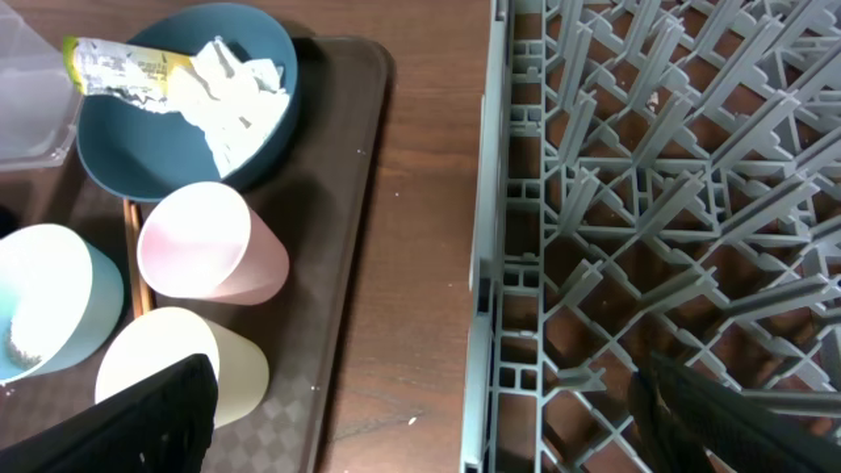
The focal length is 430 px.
1. For alignment with the brown serving tray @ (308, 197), what lateral step should the arm take? I need it in mm.
93 millimeters left
2. Which is the shorter reach from the fingertips, the grey rack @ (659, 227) or the bowl @ (59, 276)?
the grey rack
3. Teleop check — nudging the hand 400 millimeters forward, would it still be short of the brown serving tray? Reply YES or NO.
NO
